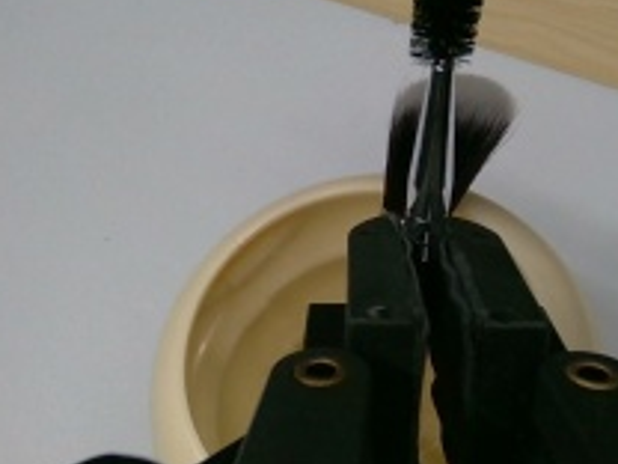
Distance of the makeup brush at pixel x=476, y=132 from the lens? ~11.4cm
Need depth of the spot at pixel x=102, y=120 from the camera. ~35.0cm
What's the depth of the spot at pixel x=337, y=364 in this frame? ~7.3cm
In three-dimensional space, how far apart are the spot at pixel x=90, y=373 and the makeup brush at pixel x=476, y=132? ~20.4cm
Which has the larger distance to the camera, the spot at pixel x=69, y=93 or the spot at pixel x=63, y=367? the spot at pixel x=69, y=93
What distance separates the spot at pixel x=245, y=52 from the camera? ~35.4cm
